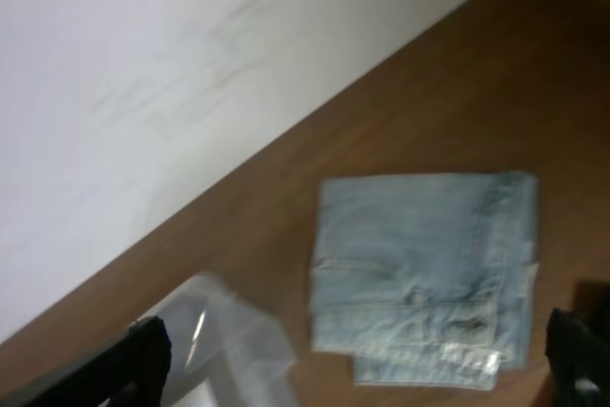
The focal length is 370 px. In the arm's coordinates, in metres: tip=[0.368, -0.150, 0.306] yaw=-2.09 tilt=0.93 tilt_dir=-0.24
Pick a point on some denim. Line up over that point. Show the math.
Denim: at (421, 270)
Going straight down, the gripper lands at: (452, 368)
Error right in the image ≈ -0.020 m
Error up in the image ≈ 0.093 m
Image right, in the arm's axes = (cos(yaw), sin(yaw)) = (cos(-2.09), sin(-2.09)) = (-0.496, -0.868)
Image up, in the arm's axes = (-sin(yaw), cos(yaw)) = (0.868, -0.496)
Move = error right × image right + error up × image up = -0.020 × (-0.496, -0.868) + 0.093 × (0.868, -0.496) = (0.091, -0.029) m
Target = tip + move = (0.368, -0.150) + (0.091, -0.029) = (0.459, -0.179) m
Distance to move = √(0.091² + (-0.029)²) = 0.096 m
Lined up before the move (within 0.02 m)? 0.096 ≥ 0.02, so no
